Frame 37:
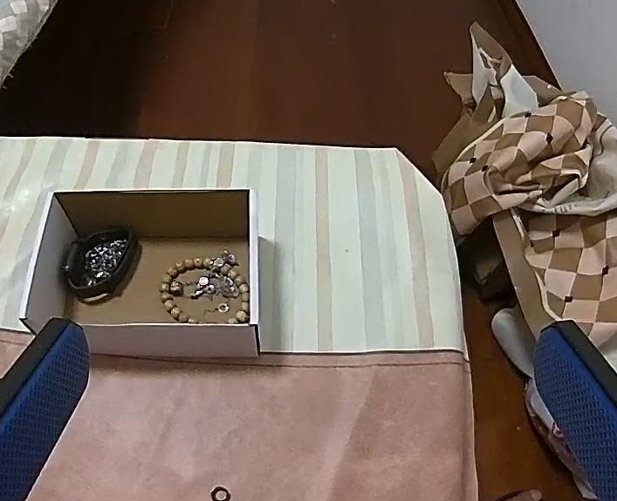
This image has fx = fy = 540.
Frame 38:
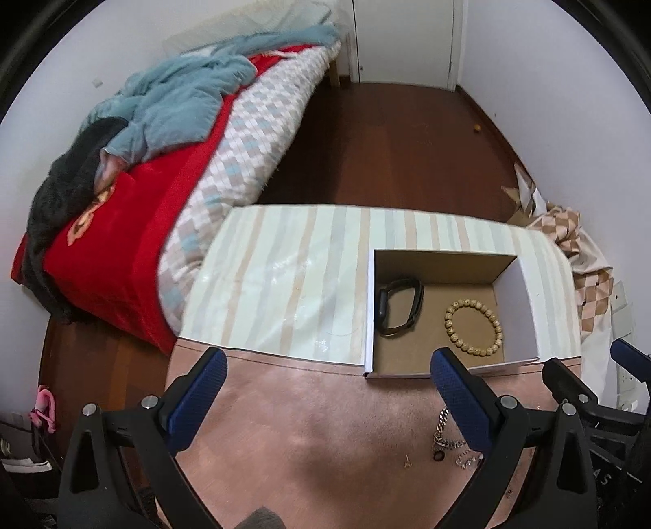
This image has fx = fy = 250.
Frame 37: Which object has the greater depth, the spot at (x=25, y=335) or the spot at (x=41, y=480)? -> the spot at (x=25, y=335)
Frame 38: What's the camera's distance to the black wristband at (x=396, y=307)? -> approximately 0.279 m
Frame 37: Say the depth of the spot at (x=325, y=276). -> approximately 0.466 m
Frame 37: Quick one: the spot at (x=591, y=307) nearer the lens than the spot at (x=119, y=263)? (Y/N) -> N
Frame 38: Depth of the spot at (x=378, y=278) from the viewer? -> approximately 0.280 m
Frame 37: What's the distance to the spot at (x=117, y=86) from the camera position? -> approximately 1.178 m
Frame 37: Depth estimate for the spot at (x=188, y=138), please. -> approximately 1.112 m
